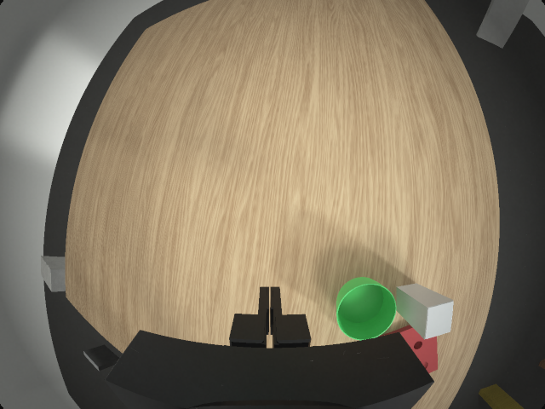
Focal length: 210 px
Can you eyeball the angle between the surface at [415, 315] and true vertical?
0°
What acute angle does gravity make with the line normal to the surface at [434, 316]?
0°
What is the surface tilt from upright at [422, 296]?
0°
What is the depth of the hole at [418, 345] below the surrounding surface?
1 centimetre
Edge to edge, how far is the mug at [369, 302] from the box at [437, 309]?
2 centimetres
